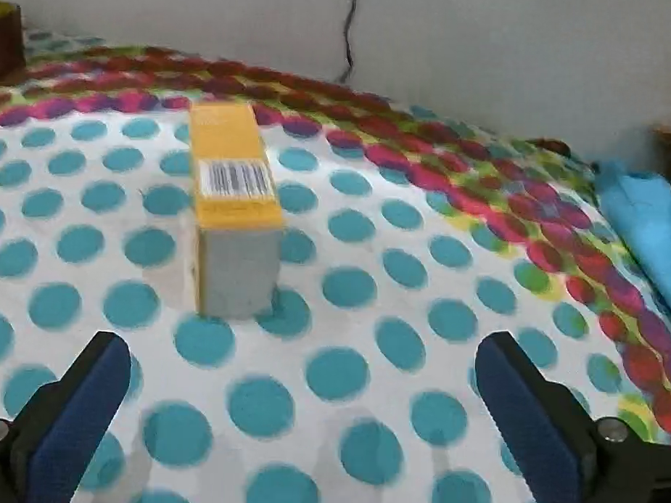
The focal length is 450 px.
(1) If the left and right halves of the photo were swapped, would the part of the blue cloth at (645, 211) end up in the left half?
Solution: Yes
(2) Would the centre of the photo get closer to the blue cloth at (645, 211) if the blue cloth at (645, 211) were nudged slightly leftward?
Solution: Yes
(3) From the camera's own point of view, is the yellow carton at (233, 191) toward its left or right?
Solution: Left
